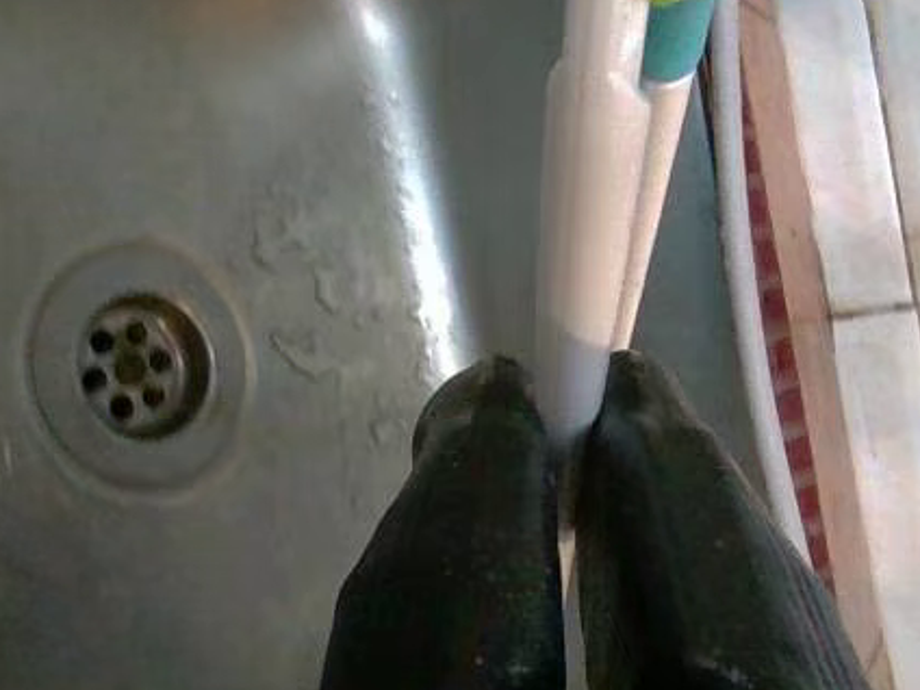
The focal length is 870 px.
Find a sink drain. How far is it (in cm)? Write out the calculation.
Pixel: (139, 350)
Edges: (55, 283), (222, 450)
Size in the image = sqrt((222 - 55)^2 + (450 - 283)^2) = 236 px
Actual size ≈ 8.3 cm
Depth = focal length * actual size / size in the image = 870 * 8.3 / 236 = 30.6 cm
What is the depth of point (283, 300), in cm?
35.1
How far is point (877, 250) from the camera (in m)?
0.376
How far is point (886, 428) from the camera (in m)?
0.383
